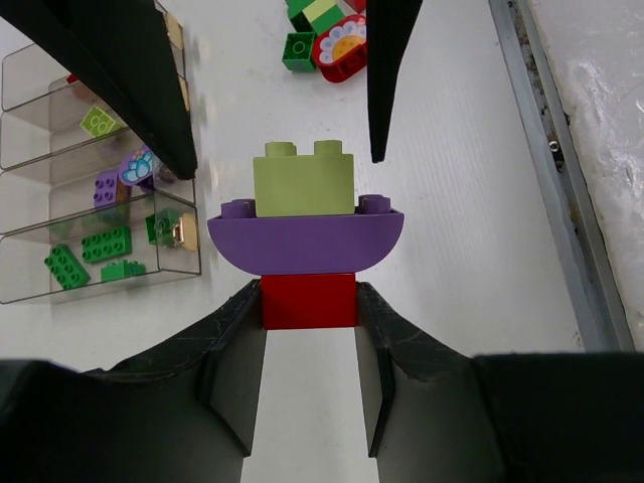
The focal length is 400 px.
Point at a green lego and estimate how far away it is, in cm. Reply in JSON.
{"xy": [61, 262], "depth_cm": 47.1}
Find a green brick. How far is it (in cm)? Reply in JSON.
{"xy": [312, 185], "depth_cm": 12.6}
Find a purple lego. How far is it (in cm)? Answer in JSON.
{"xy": [340, 244], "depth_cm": 12.9}
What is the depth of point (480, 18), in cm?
37.5
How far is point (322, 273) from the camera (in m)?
0.133
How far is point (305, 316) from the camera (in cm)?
13.6
